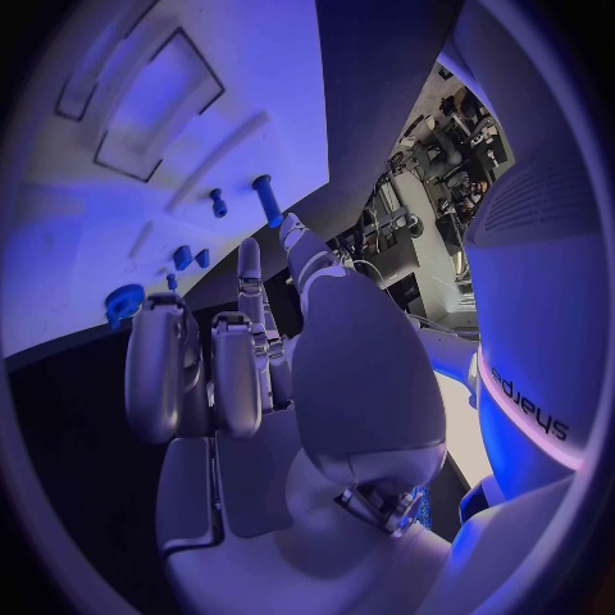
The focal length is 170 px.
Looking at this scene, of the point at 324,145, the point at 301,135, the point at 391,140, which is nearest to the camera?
the point at 301,135

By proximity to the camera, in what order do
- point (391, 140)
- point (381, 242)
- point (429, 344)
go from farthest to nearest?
point (381, 242), point (429, 344), point (391, 140)

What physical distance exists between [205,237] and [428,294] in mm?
3320

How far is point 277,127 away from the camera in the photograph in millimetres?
114

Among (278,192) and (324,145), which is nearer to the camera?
(324,145)

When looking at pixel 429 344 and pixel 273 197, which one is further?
pixel 429 344

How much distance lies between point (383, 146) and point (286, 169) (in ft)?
0.574

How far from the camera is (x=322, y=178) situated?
231 millimetres

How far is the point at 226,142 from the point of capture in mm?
101

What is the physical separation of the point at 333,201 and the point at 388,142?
15.4 cm

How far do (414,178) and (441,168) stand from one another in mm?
803

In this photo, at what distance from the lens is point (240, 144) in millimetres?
106

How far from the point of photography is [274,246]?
1.330 feet

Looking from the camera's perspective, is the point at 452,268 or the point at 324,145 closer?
the point at 324,145

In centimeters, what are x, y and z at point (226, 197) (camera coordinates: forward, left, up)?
(15.2, 7.8, 8.9)

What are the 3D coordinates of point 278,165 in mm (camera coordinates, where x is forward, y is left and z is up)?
(157, 25, 118)

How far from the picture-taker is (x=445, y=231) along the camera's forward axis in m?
2.219

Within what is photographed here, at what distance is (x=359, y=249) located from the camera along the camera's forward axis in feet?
2.507

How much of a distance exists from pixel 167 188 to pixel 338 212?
0.397m

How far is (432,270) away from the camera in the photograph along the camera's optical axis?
247.5cm

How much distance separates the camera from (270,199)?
15.6cm

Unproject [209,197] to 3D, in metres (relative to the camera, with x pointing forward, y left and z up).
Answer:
(0.137, 0.088, 0.082)

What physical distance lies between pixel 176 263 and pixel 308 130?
0.189 m
